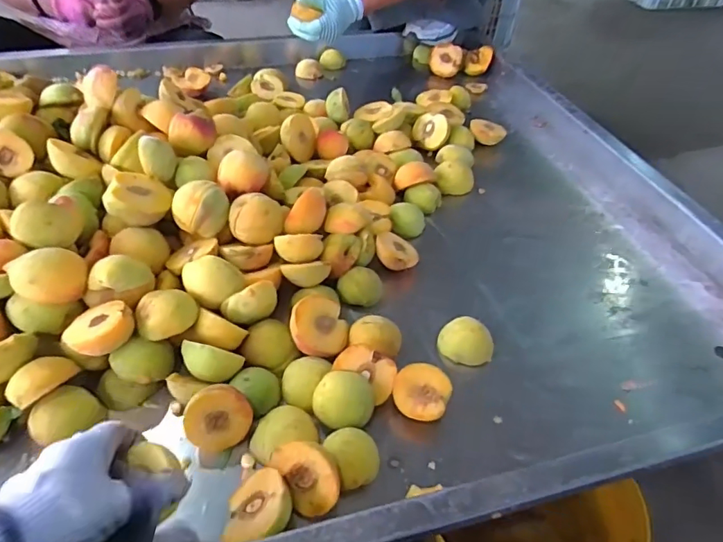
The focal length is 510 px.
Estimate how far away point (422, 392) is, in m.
0.505
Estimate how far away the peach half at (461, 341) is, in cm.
58.0
